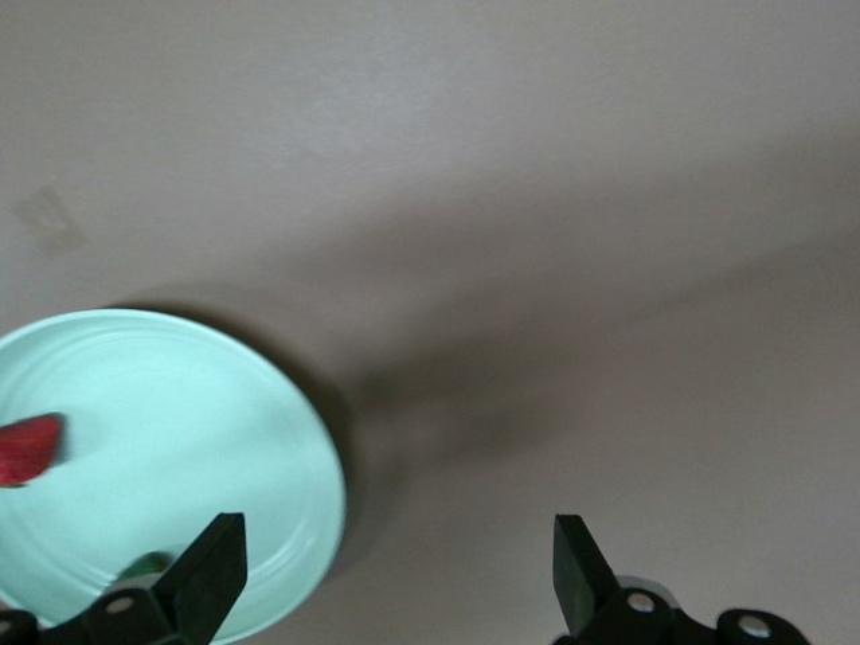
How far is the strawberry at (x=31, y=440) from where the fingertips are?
0.208 metres
